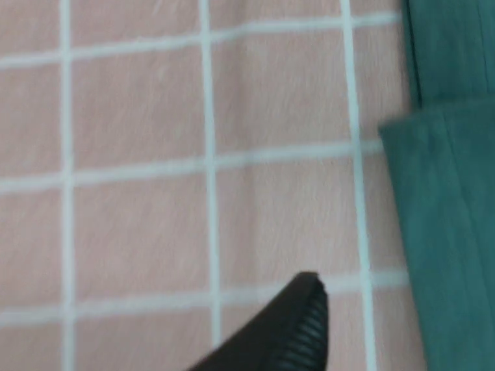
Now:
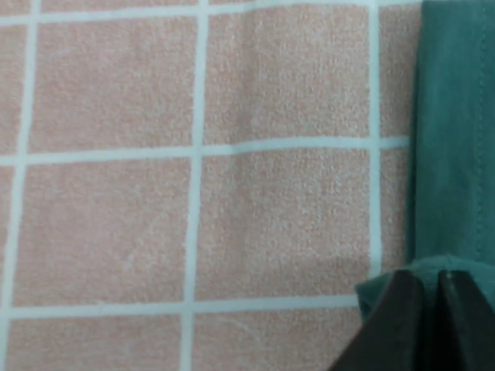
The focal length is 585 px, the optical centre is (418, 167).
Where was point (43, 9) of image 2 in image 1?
out of view
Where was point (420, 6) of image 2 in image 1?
out of view
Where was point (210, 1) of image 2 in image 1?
out of view
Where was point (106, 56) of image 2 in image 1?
out of view
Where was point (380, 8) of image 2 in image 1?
out of view
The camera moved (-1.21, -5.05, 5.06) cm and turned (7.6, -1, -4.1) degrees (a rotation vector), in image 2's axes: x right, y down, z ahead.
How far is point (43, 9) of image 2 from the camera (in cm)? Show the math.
Same point in image 1: out of view, so can't triangulate
Estimated depth: about 15.9 cm
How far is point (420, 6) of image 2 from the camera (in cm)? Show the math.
Same point in image 1: out of view, so can't triangulate
Estimated depth: about 15.1 cm
